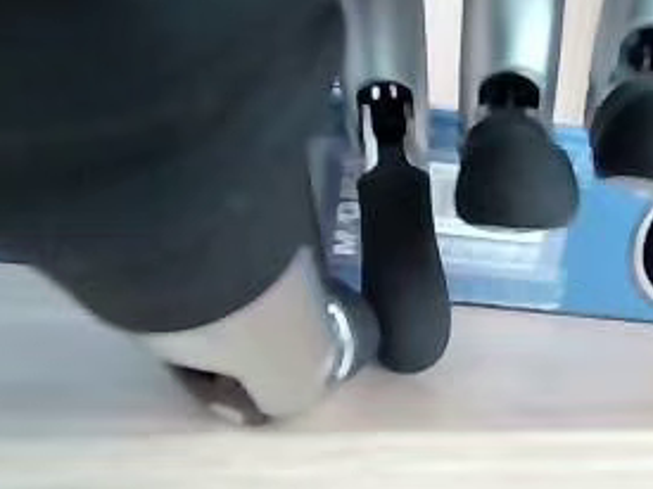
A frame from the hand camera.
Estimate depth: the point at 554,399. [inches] 5 inches
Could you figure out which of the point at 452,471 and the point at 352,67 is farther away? the point at 352,67
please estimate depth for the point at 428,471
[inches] 4 inches
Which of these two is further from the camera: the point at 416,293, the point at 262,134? the point at 416,293
